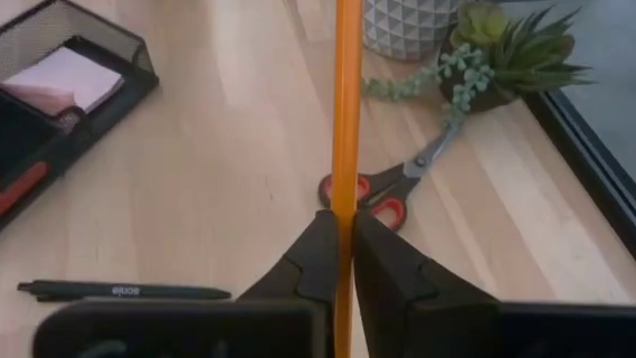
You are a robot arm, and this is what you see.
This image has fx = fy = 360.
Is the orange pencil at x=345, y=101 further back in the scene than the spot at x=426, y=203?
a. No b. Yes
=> a
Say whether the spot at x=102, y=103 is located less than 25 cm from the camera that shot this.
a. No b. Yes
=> a
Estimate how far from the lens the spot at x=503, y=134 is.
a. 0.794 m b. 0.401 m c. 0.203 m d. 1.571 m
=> b
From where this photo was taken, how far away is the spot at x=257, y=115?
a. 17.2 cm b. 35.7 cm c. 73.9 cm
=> b
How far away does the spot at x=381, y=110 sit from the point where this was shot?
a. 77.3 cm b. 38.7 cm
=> b
